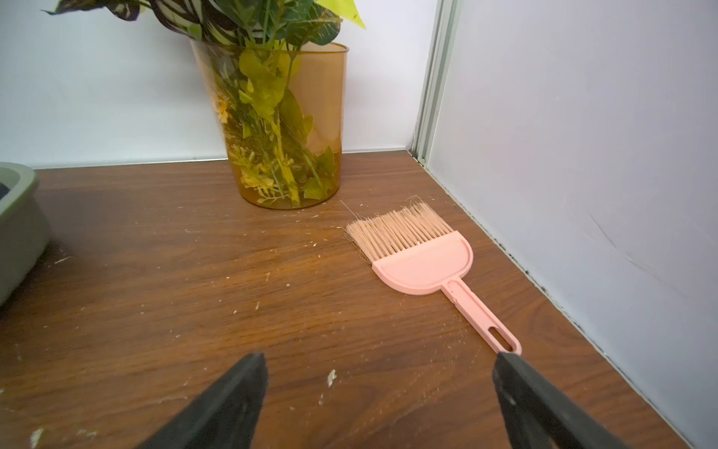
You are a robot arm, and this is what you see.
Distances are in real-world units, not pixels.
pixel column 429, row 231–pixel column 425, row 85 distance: 29.2 centimeters
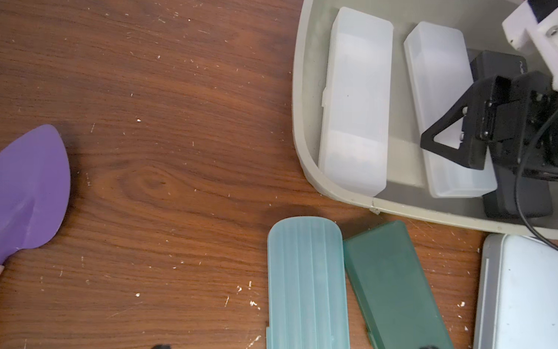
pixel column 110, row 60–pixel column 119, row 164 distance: 10.9 centimeters
